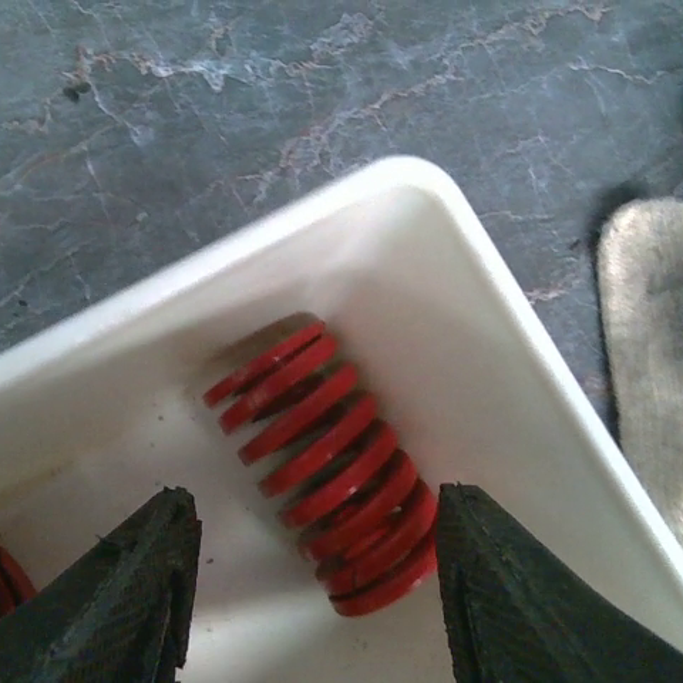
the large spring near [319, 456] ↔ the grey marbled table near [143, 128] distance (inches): 3.7
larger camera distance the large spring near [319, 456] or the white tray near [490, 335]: large spring
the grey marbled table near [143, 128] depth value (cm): 13.8
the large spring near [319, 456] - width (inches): 1.1
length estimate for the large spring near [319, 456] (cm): 5.5
